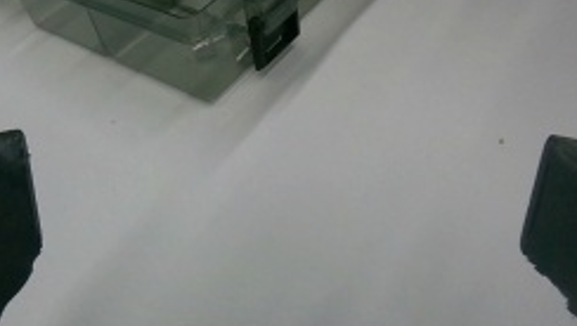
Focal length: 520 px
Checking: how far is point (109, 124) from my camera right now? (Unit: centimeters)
approximately 20.7 centimeters
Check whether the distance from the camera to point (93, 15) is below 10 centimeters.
no
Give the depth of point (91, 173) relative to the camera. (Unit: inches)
approximately 7.5 inches
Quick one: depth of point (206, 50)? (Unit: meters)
approximately 0.190 meters
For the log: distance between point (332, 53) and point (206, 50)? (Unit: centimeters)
approximately 5.9 centimeters
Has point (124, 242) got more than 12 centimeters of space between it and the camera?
yes
